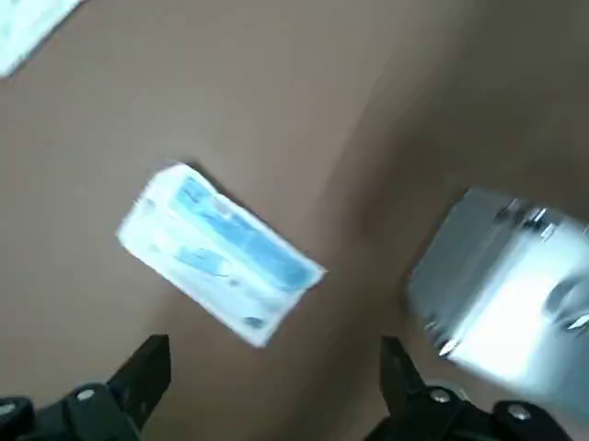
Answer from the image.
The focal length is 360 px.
<question>Depth estimate for pixel <99, 388>, please.
A) 6.5 centimetres
B) 10.1 centimetres</question>
<answer>B) 10.1 centimetres</answer>
<question>depth of pixel <285, 175>
A) 45.2 centimetres
B) 150.0 centimetres
C) 273.2 centimetres
D) 82.3 centimetres</question>
<answer>A) 45.2 centimetres</answer>
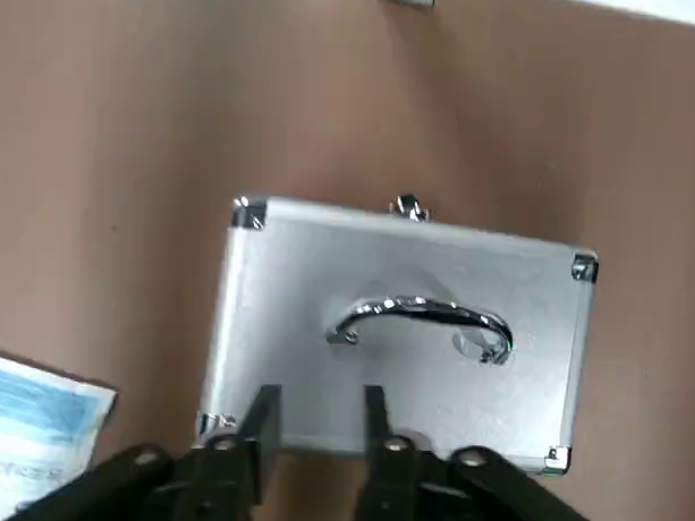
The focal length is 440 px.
<question>Depth estimate for the lid at <403, 327>, please.
A) 47.0 centimetres
B) 27.6 centimetres</question>
<answer>B) 27.6 centimetres</answer>
<question>depth of the small latch at <407, 205>
A) 12.1 centimetres
B) 24.1 centimetres
C) 34.1 centimetres
D) 17.1 centimetres</question>
<answer>C) 34.1 centimetres</answer>
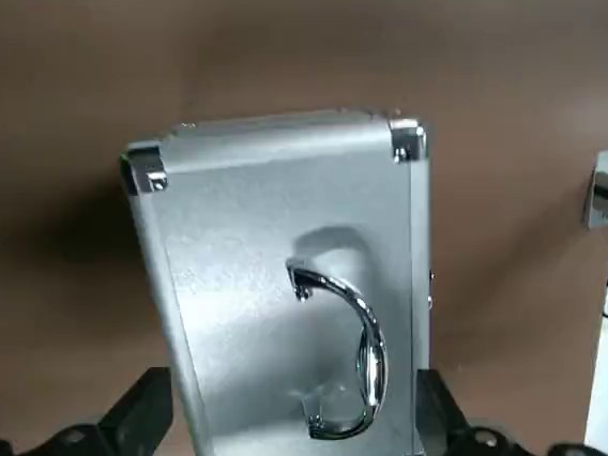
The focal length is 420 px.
<question>Depth estimate for the handle at <374, 370>, please.
A) 4.4 centimetres
B) 13.1 centimetres
C) 7.6 centimetres
D) 22.7 centimetres</question>
<answer>D) 22.7 centimetres</answer>
<question>depth of pixel <131, 278>
A) 26.2 centimetres
B) 37.9 centimetres</question>
<answer>B) 37.9 centimetres</answer>
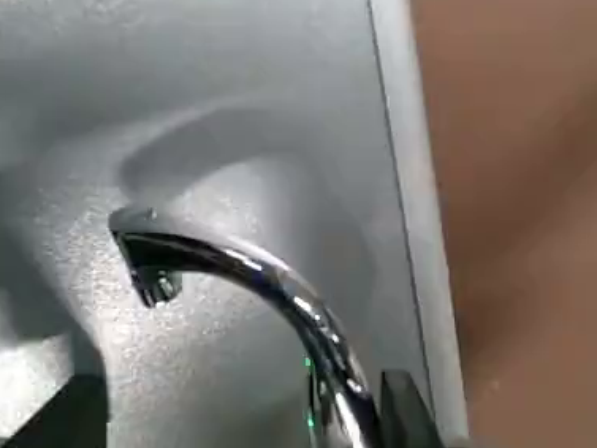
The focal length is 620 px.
<question>Depth estimate for the folding handle at <287, 301>, please.
A) 13.8 centimetres
B) 7.1 centimetres
C) 26.8 centimetres
D) 52.2 centimetres</question>
<answer>A) 13.8 centimetres</answer>
<question>depth of pixel <219, 421>
A) 10.1 centimetres
B) 26.6 centimetres
C) 43.2 centimetres
D) 16.4 centimetres</question>
<answer>D) 16.4 centimetres</answer>
